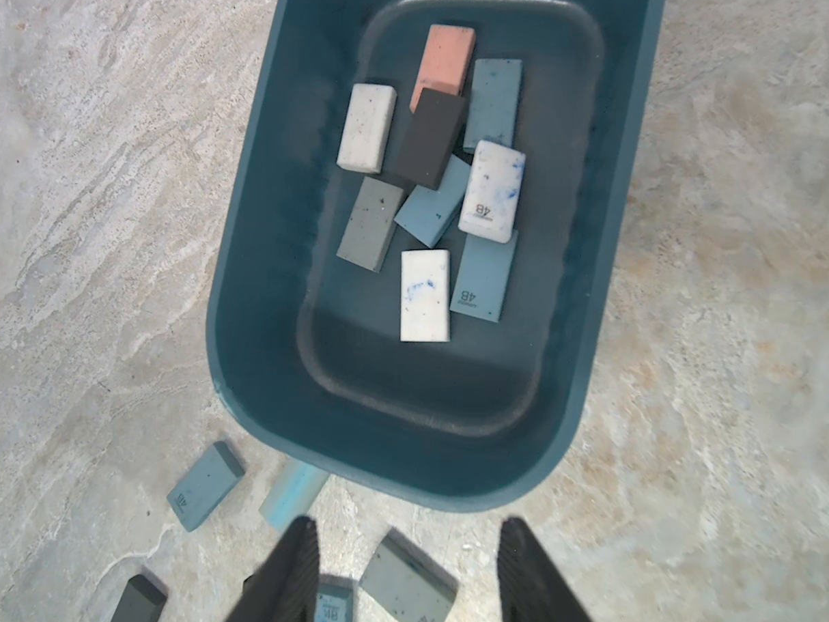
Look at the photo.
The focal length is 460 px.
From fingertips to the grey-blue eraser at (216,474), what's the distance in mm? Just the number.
208
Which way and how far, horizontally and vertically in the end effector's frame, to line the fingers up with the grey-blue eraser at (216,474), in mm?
left by 113; down by 121
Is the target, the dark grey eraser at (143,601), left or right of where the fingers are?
left
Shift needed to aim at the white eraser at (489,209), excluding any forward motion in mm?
right by 35; up by 19
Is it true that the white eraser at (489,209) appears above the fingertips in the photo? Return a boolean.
True
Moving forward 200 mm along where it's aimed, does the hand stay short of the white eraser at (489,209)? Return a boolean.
False
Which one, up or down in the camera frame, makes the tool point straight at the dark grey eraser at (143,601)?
down
